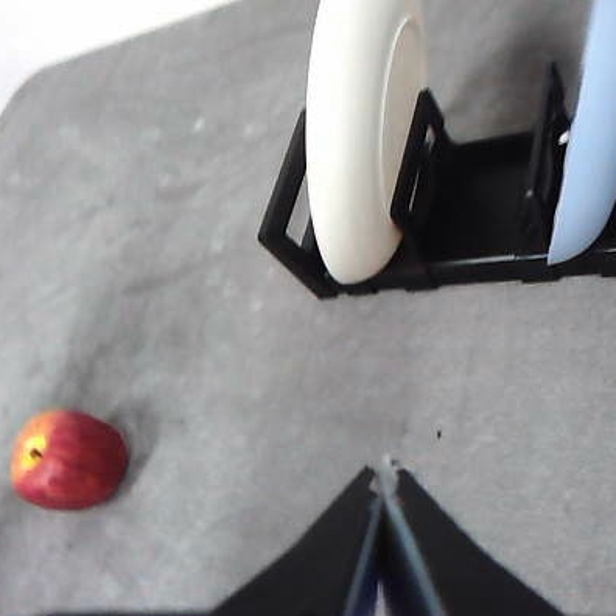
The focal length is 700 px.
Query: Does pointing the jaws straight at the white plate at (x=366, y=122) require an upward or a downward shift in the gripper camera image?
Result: up
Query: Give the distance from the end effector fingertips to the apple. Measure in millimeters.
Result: 421
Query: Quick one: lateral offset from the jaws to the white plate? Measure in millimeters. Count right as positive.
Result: -12
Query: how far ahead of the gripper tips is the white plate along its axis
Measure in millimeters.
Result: 263
